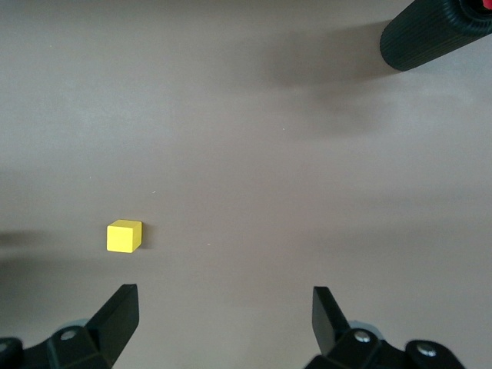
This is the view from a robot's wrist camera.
If the image were rotated 90 degrees counterclockwise, would the black ribbed cylinder located at (430, 34) be above or below the block located at (124, 236)?
Answer:
above
From the camera's own point of view, is the block located at (124, 236) toward its left or right?
Answer:
left
Suppose the image were accidentally flipped left-to-right. On which side of centre would the black ribbed cylinder located at (430, 34) then be, left or right?
Answer:
left
